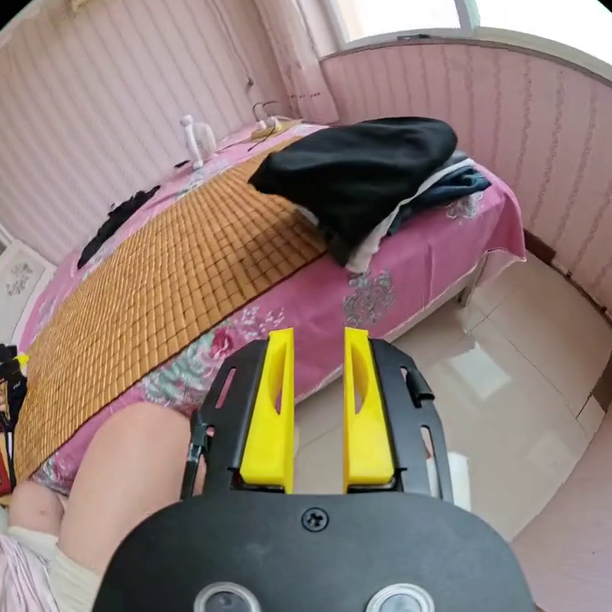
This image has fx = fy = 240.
Input: Is the spot at pixel (354, 511) less than 1.9 centimetres out from the lens? Write 1 for yes and 0 for no.
Output: 0
Input: Is the spot at pixel (232, 526) less than 2 centimetres out from the lens? Write 1 for yes and 0 for no.
Output: 0
Input: Is the spot at pixel (267, 516) less than 2 centimetres out from the lens? Write 1 for yes and 0 for no.
Output: 0
Input: Is the spot at pixel (361, 532) less than 1 centimetre out from the lens? Write 1 for yes and 0 for no.
Output: 0
Input: Is the spot at pixel (272, 533) less than 2 centimetres out from the lens? Write 1 for yes and 0 for no.
Output: 0
Input: Is the spot at pixel (274, 521) less than 7 centimetres out from the lens? Write 1 for yes and 0 for no.
Output: 1
